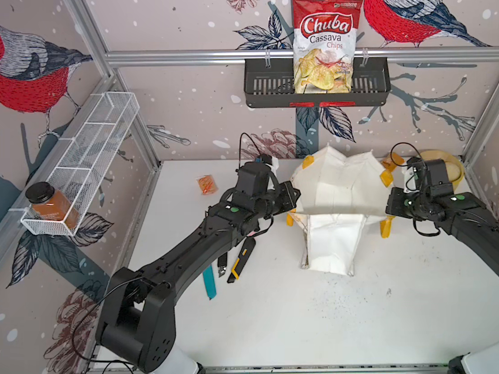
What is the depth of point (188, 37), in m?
0.94
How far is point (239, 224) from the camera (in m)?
0.60
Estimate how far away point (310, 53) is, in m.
0.87
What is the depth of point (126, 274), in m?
0.46
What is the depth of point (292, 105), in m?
0.91
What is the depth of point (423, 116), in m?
1.17
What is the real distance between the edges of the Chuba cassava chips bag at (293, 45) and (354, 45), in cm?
16.4
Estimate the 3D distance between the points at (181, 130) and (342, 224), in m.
0.71
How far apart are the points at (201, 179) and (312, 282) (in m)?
0.53
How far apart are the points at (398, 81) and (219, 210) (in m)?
0.74
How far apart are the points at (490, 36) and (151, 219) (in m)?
1.16
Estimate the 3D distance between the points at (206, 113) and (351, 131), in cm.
51.9
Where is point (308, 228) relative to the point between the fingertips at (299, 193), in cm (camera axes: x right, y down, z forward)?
2.0, 8.2, -7.3
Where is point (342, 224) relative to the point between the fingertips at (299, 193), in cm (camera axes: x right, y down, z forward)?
10.2, 7.4, -6.0
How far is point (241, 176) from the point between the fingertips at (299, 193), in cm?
23.6
